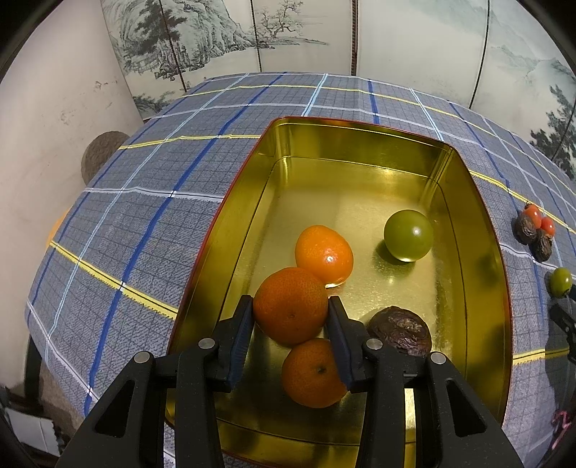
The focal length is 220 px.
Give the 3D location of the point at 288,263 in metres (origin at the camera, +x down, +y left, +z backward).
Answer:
(0.014, 0.000, -0.154)

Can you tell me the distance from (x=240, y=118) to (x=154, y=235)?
0.217 m

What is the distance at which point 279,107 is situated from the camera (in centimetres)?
29.8

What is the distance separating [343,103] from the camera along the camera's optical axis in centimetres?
29.9

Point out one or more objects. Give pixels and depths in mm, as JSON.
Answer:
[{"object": "held orange", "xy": [291, 305], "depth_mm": 103}]

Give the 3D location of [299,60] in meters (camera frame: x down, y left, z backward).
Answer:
(-0.764, -0.047, -0.687)

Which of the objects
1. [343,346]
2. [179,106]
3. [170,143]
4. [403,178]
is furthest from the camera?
[179,106]

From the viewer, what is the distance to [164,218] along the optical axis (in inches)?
7.43

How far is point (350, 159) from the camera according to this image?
20.2cm

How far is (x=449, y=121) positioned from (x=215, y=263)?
0.440 m

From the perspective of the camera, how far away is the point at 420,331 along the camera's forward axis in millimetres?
98

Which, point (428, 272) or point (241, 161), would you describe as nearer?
point (428, 272)

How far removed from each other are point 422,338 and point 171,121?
46.1 cm

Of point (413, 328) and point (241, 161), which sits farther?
point (241, 161)

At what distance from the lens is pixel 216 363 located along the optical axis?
0.221 feet

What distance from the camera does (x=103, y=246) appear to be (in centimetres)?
17.9

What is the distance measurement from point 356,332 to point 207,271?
8.1 centimetres

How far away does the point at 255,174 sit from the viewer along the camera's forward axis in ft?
0.531
